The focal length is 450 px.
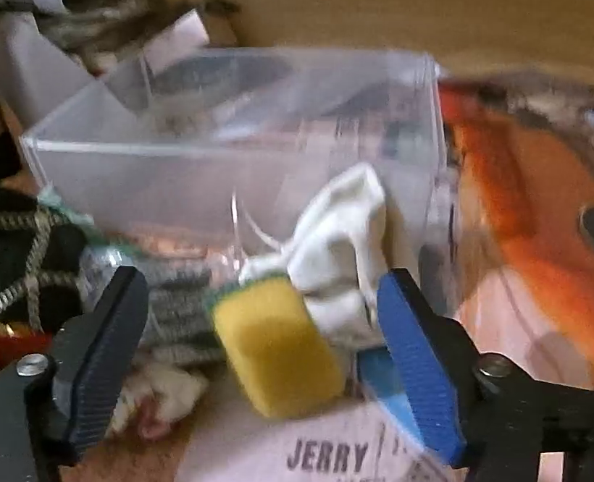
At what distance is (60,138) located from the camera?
0.273m

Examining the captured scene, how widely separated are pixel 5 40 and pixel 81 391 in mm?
413

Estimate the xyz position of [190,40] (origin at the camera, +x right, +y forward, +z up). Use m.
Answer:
(-0.098, 0.376, 0.185)

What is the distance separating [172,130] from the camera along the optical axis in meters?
0.390

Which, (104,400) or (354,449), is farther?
(354,449)

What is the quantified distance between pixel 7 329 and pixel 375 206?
0.158 m

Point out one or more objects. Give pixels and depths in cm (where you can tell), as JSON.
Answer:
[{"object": "black cloth", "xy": [19, 246], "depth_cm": 20.3}, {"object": "yellow sponge", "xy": [277, 347], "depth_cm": 14.6}, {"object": "white cloth", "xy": [345, 246], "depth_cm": 18.2}, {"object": "clear plastic box", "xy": [201, 159]}]

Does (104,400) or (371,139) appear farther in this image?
(371,139)

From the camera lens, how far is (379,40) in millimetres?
404

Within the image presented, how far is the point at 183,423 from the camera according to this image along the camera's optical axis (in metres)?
0.180

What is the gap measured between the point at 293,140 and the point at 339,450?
0.261 meters

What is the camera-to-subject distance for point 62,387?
70 millimetres

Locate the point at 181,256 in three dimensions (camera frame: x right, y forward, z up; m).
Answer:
(-0.070, 0.266, -0.010)

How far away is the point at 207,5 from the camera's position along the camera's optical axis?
1.247ft

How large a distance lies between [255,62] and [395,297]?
0.940 ft

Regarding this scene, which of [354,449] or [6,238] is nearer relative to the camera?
[354,449]

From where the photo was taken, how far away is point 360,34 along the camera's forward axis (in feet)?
1.329

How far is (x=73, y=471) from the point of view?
15.7cm
